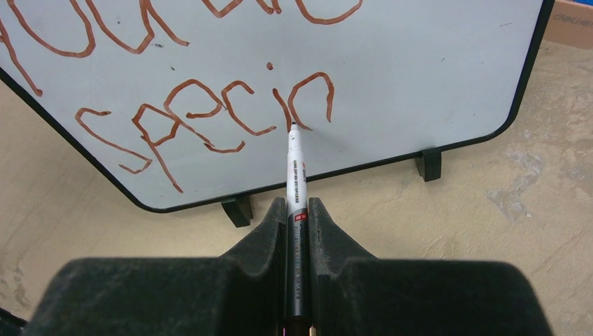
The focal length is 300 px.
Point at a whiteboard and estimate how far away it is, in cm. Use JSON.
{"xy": [171, 83], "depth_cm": 17.6}
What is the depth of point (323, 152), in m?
0.219
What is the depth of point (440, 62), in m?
0.173
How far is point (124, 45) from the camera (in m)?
0.159
